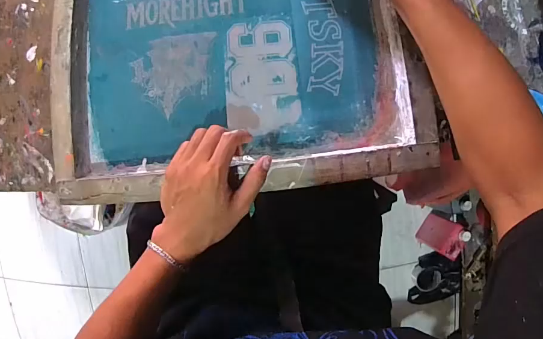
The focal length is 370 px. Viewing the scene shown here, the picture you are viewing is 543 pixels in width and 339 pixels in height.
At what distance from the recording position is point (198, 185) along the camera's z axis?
0.36 meters

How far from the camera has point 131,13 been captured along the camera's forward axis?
1.400 ft

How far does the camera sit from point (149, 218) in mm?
476

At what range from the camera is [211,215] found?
0.36 m

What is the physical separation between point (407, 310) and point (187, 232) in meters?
0.96

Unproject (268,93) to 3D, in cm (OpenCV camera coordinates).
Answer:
(-0.4, -9.0, 43.5)

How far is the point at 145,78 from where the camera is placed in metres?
0.43

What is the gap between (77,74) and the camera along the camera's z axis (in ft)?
1.34

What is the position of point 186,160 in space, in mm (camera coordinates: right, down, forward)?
(-86, -8, 368)

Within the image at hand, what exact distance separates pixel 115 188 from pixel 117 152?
0.06 metres

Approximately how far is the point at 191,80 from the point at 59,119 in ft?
0.57

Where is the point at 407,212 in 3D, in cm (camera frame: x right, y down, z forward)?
(40.7, 13.9, 106.7)

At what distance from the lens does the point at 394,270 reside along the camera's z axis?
3.540ft

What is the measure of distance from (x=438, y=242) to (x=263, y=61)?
74.5 centimetres

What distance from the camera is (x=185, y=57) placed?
1.411ft

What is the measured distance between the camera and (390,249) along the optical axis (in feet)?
3.54

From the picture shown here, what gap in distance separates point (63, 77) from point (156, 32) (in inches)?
5.23
